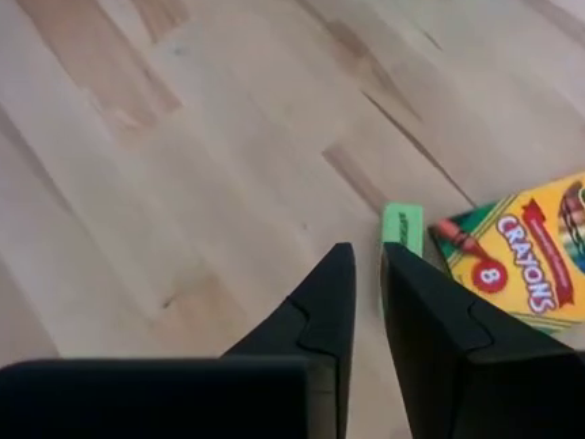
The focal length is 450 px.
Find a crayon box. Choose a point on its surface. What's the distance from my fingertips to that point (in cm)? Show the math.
Where the fingertips would meet: pixel (375, 267), depth ~ 10.9 cm
Crayon box: pixel (574, 262), depth ~ 22.5 cm
Forward = object depth - fingertip depth = 22.5 - 10.9 = 11.6 cm
Right of the fingertips ~ 11.3 cm
Down from the fingertips ~ 1.8 cm
Straight-line distance = sqrt(forward**2 + right**2 + down**2) = sqrt(11.6**2 + 11.3**2 + 1.8**2) = 16.3 cm
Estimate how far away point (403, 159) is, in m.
0.255
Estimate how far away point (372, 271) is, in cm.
23.9
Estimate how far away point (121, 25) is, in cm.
28.9
